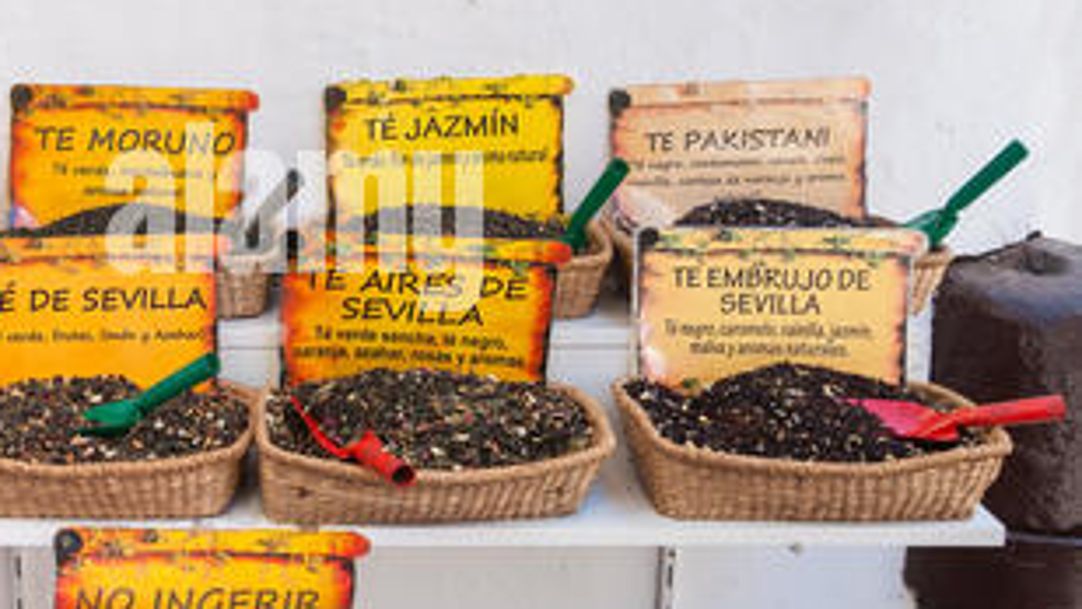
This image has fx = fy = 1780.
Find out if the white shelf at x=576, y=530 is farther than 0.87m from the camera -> yep
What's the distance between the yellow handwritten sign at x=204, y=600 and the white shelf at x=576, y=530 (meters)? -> 0.26m
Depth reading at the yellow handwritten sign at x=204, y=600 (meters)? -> 1.20m
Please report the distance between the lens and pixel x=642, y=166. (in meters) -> 1.46m
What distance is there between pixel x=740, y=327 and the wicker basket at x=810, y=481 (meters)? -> 0.15m
